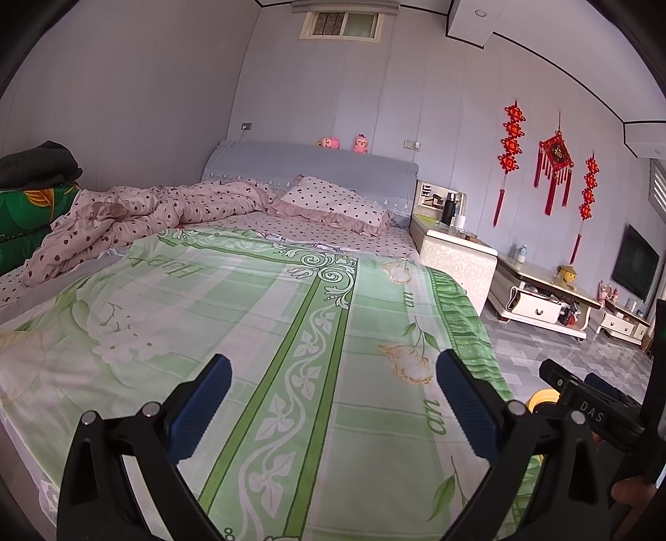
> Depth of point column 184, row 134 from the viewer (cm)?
170.5 cm or so.
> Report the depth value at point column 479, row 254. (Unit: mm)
That's 1216 mm.
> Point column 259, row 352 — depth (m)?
Roughly 0.380 m.
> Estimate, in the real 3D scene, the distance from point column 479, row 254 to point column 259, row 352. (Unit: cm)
It comes to 126.0 cm.
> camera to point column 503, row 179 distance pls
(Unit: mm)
1949 mm.
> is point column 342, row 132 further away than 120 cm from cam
yes
